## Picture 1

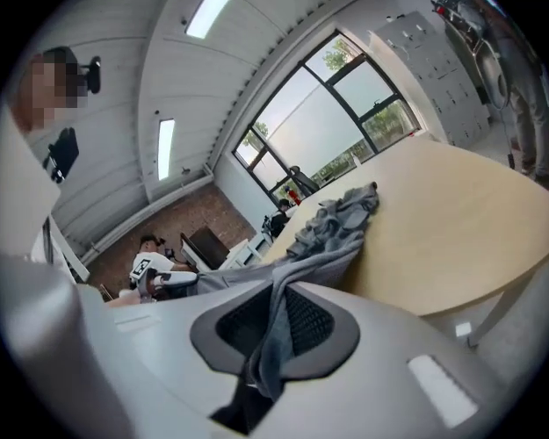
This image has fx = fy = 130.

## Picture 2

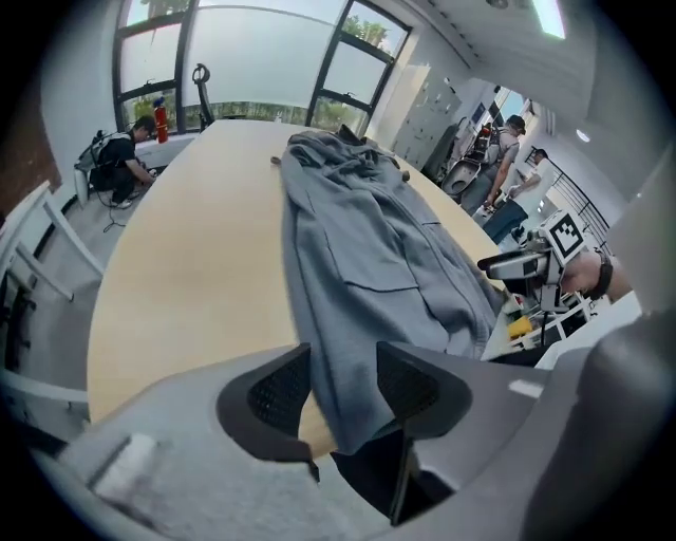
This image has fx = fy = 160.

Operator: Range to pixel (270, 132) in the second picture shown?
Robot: 0.44 metres.
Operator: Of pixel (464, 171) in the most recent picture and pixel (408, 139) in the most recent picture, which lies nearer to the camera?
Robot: Pixel (464, 171) in the most recent picture.
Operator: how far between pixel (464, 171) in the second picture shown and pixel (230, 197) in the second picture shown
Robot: 1.88 metres.
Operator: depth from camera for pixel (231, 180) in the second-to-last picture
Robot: 3.40 metres.
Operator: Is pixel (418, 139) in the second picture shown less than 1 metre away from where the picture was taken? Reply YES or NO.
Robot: NO.
